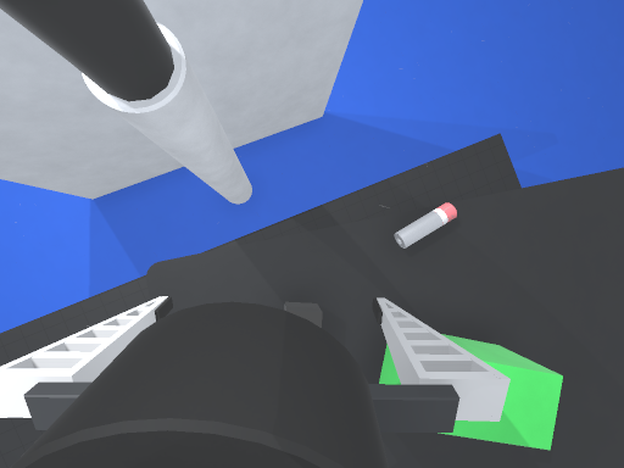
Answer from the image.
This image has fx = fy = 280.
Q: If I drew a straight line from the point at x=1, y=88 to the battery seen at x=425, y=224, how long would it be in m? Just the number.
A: 0.561
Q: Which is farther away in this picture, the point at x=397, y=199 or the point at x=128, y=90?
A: point at x=397, y=199
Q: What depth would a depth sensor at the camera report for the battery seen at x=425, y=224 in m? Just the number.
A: 0.280
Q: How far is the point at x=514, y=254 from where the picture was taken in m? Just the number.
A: 0.310
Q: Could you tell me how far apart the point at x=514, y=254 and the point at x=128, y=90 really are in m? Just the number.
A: 0.412
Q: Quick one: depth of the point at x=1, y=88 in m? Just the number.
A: 0.367
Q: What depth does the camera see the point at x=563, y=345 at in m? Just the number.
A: 0.315
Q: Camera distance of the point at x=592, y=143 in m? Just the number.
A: 1.040
